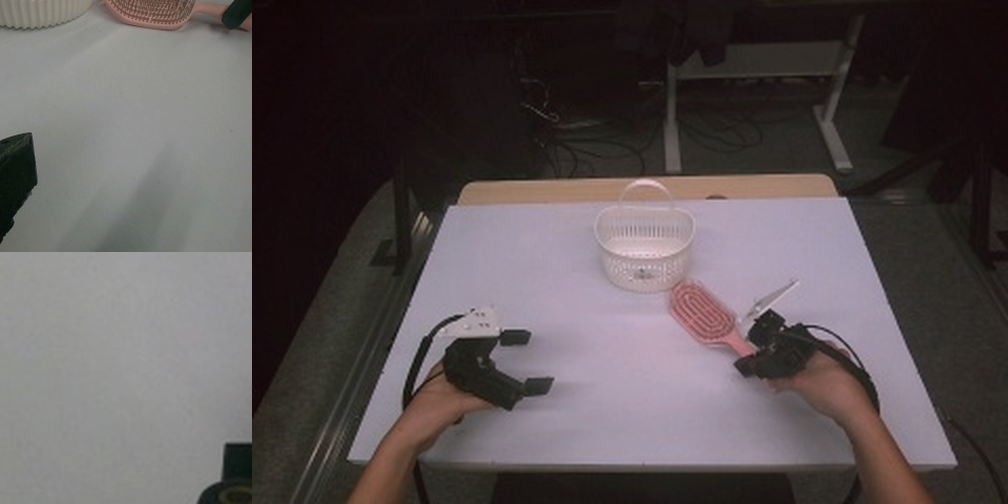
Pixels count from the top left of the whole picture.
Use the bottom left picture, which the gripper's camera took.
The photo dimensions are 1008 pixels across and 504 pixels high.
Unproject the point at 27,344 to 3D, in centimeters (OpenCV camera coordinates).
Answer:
(-2.4, -0.9, 14.2)

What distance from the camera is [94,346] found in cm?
13.5

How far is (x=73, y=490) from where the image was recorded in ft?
0.428

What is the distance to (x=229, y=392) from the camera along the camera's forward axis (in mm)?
121

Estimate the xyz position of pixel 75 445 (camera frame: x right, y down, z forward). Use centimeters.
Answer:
(-1.1, 1.6, 13.2)

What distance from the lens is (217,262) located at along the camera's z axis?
5.02 inches

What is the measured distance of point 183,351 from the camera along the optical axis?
127 mm

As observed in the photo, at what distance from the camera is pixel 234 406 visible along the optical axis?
0.120m

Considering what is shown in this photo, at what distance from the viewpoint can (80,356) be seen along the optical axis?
0.136m

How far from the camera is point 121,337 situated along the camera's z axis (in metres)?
0.133

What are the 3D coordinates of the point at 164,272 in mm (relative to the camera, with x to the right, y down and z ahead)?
(10, -27, 132)

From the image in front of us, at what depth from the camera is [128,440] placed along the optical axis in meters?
0.128
